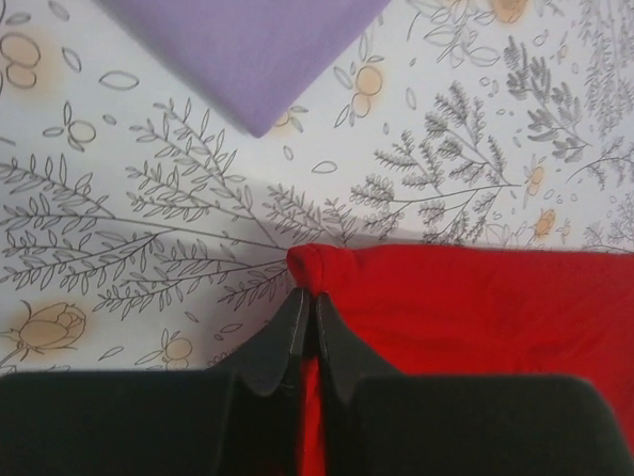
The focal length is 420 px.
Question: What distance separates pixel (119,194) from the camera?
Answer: Roughly 134 mm.

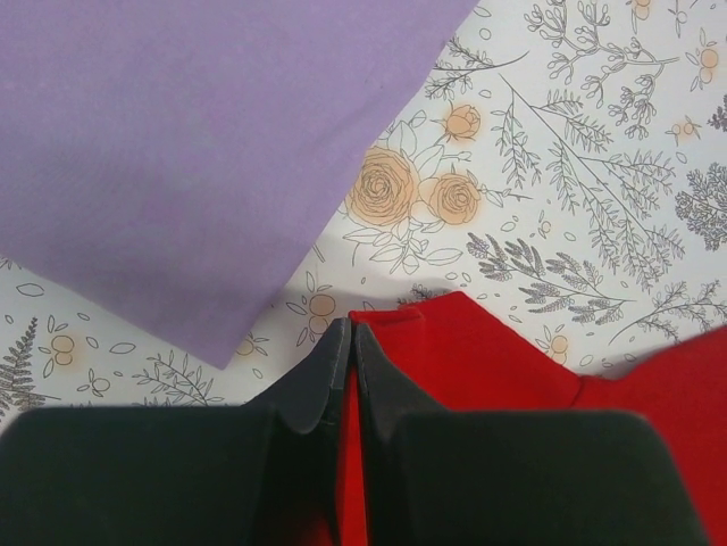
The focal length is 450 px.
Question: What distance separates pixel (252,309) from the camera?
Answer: Roughly 199 mm.

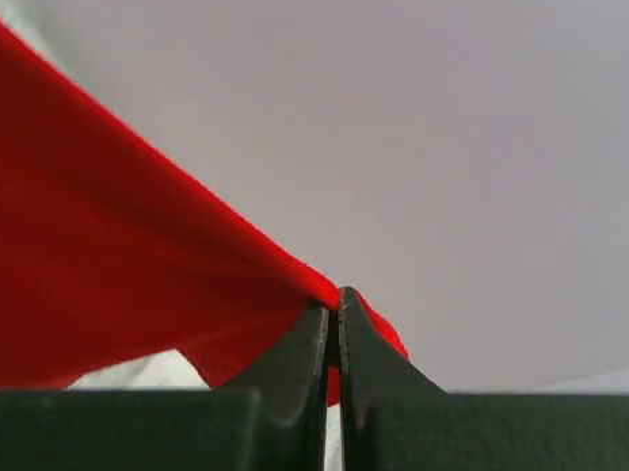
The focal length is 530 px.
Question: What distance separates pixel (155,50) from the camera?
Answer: Roughly 692 mm.

